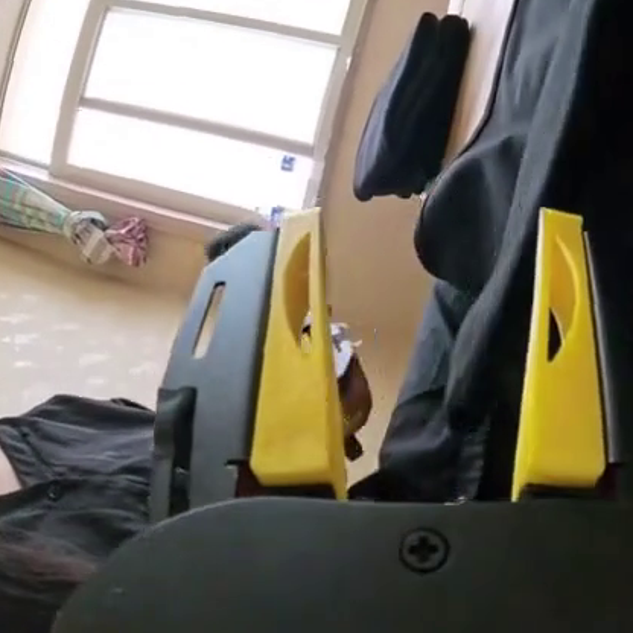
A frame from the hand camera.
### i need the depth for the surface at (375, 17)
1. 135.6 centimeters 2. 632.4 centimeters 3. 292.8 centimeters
1

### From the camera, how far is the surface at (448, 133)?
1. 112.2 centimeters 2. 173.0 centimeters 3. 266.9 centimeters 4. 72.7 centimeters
4

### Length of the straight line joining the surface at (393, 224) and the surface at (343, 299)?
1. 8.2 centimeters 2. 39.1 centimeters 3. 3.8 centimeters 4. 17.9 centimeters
2

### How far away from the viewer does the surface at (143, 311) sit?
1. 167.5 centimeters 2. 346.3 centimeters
1

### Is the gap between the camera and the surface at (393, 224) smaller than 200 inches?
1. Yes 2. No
1

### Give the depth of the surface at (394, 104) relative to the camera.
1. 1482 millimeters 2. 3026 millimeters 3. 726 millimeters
3

